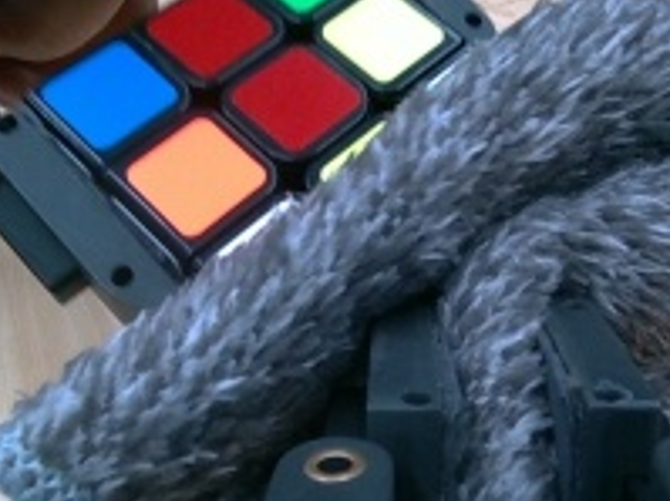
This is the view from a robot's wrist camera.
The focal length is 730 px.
farther of point (x=153, y=159) and point (x=614, y=129)	point (x=153, y=159)
distance camera to the cube at pixel (x=244, y=75) (centimetres)	11.9
more distant: point (x=594, y=388) or point (x=186, y=159)	point (x=186, y=159)
lens-to-point (x=72, y=42) distance (centimetres)	17.2
distance between point (x=594, y=388) and the cube at pixel (x=244, y=75) (centimetres)	7.5
